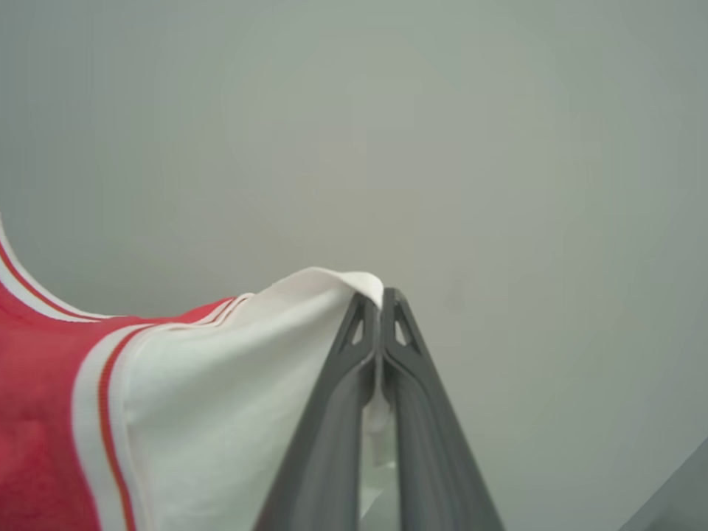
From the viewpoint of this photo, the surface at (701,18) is 28.6 centimeters away.
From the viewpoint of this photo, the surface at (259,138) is 43.2 centimeters away.
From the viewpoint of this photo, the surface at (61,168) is 53.0 centimeters away.
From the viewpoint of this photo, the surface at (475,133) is 36.2 centimeters away.
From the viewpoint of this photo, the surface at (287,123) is 41.6 centimeters away.
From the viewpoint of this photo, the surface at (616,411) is 41.7 centimeters away.
